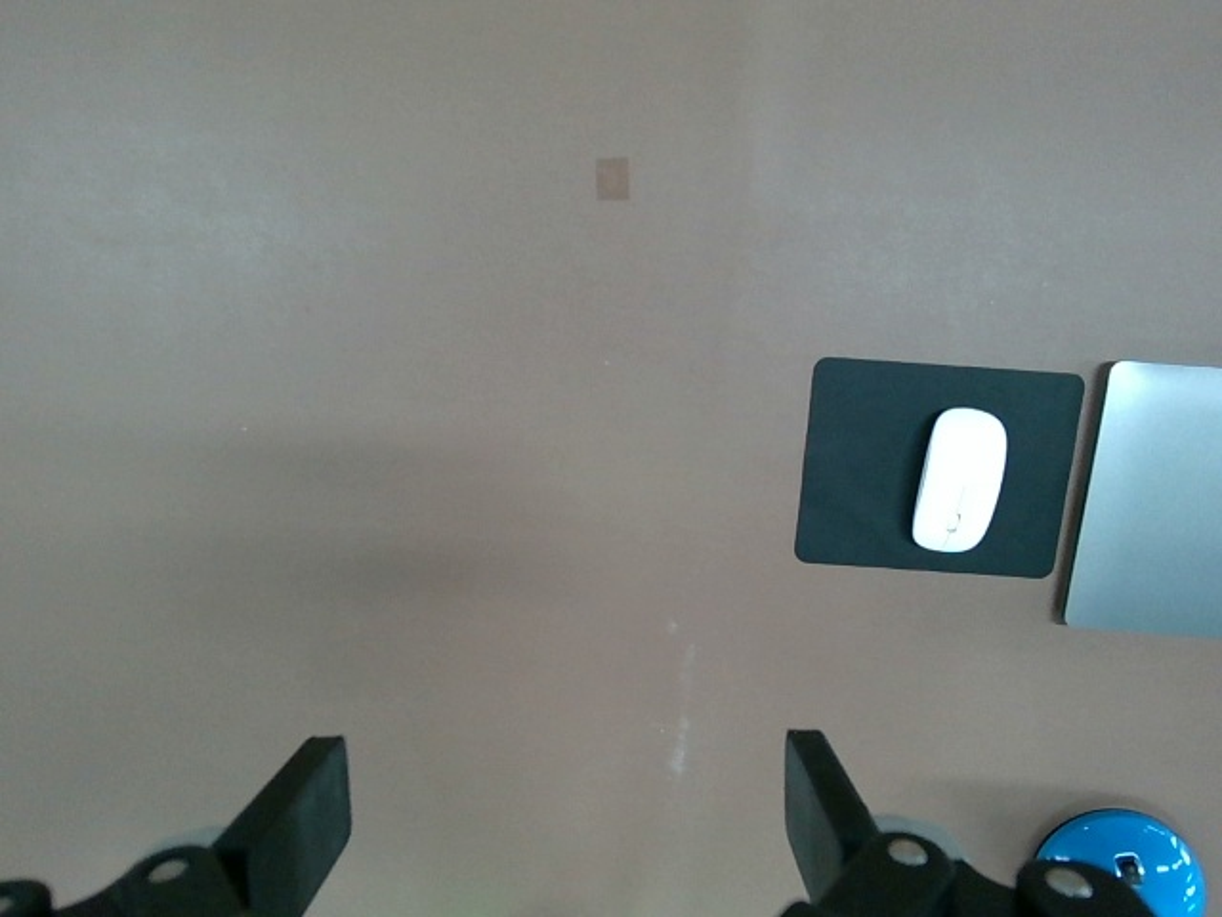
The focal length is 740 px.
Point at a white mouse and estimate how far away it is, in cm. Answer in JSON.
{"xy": [965, 459], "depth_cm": 55.9}
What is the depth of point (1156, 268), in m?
0.548
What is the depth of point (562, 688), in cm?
61.6
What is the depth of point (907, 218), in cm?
54.7
